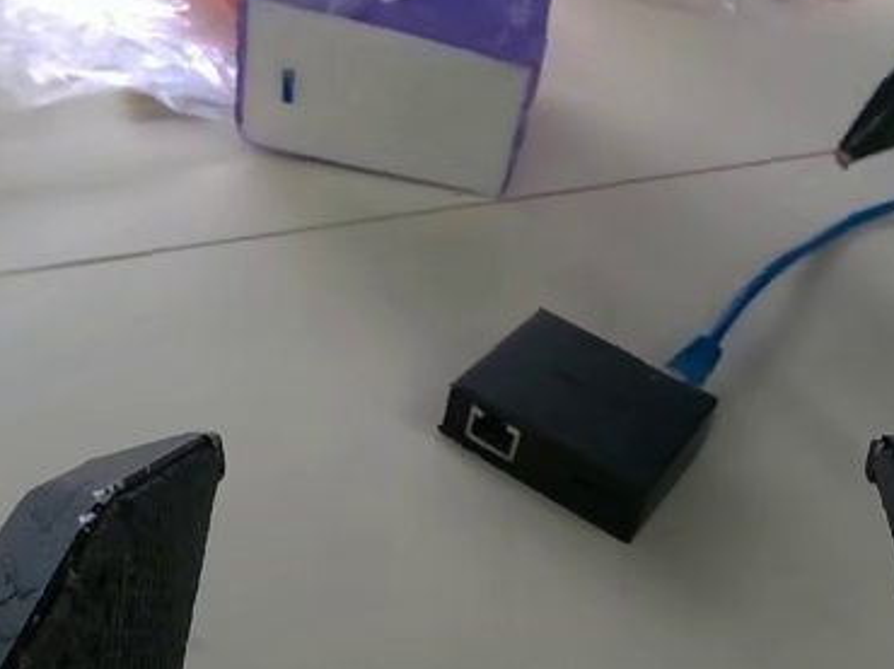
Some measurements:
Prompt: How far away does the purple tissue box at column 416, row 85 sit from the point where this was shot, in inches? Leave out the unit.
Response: 12.1

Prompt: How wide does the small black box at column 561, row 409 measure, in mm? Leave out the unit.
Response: 54

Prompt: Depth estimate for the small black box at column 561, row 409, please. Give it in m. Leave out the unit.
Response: 0.232

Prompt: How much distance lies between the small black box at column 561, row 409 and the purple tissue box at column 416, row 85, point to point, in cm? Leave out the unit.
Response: 13.3

